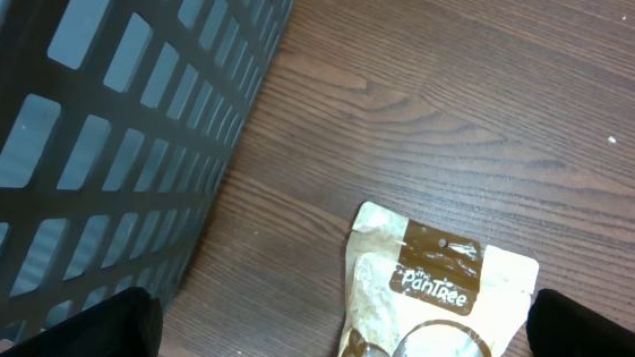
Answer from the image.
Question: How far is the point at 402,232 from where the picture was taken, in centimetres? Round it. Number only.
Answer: 31

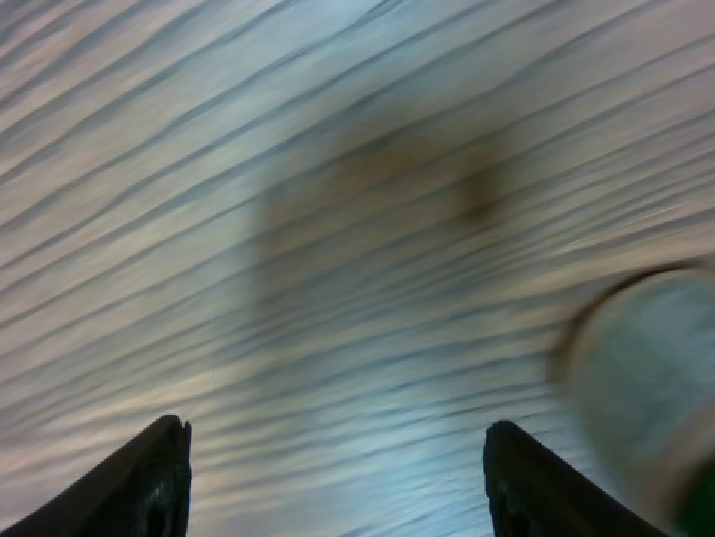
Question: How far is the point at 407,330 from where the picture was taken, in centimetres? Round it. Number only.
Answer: 14

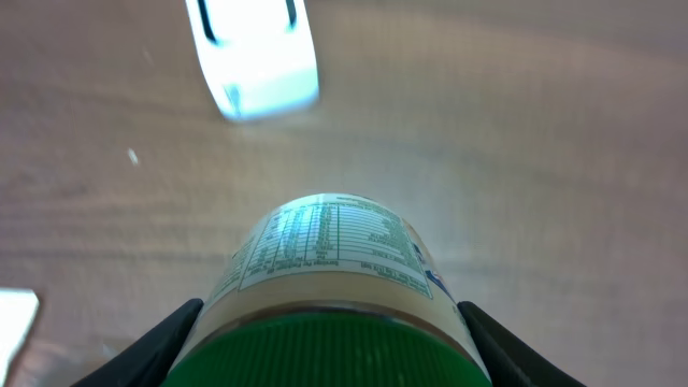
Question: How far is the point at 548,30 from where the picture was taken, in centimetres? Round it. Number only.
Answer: 35

